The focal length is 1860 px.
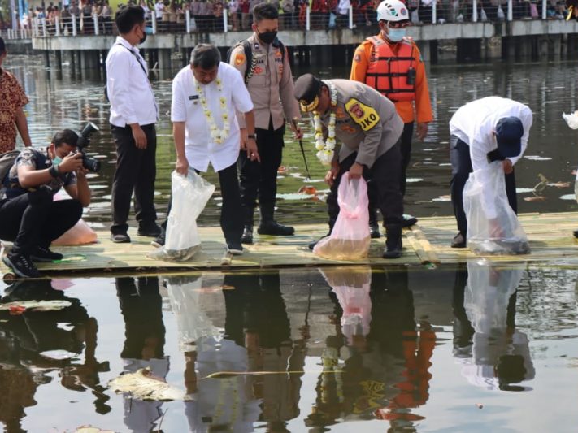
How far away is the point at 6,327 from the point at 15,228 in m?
1.89

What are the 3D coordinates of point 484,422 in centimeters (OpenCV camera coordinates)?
(82, 86, 774)

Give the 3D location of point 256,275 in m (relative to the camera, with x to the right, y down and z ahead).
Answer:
(-0.22, 0.40, 12.38)

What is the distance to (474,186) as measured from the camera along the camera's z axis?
12.5 metres

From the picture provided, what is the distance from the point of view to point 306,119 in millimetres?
33372

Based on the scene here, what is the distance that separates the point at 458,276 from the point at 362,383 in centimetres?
354

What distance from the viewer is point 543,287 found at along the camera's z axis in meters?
11.5

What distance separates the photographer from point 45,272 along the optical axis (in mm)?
12472

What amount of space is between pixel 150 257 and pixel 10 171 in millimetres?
1183

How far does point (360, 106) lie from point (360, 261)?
1.13 m

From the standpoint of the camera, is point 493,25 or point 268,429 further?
point 493,25

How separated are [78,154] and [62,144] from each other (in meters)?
0.26

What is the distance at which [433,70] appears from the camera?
6300cm

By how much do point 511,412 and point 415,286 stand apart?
12.5 ft

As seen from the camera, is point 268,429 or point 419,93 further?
point 419,93

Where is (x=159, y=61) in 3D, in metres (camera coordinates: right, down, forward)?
(-5.08, -6.10, 73.06)

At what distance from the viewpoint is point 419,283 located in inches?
467

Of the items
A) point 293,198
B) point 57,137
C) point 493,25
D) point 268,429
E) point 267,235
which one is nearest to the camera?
point 268,429

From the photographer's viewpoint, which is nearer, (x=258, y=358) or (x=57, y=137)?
(x=258, y=358)

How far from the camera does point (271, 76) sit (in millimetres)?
13653

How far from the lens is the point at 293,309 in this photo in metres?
11.0

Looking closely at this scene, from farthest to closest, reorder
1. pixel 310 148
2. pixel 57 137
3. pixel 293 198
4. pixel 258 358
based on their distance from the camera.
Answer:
pixel 310 148, pixel 293 198, pixel 57 137, pixel 258 358

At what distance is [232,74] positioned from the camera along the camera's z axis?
41.0ft
